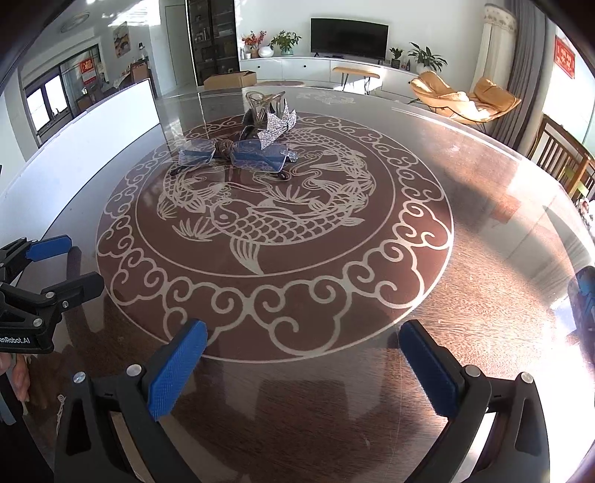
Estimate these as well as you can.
Is point column 247, row 265 in excess of 10 cm from the lens?
Answer: yes
Give me the range from the camera to point column 346, row 106. (in centimetres)
Answer: 32.3 cm
Report the depth value at point column 385, row 80. (in centimetres)
Answer: 193.4 cm
the depth at point column 221, row 210? (in centimetres)
Answer: 16.4 cm
Tell me if point column 167, row 193 is farther away than point column 236, row 361.
Answer: yes
What's the distance to point column 123, row 158 from the camera position? (in centimetres)
Answer: 25.4 cm
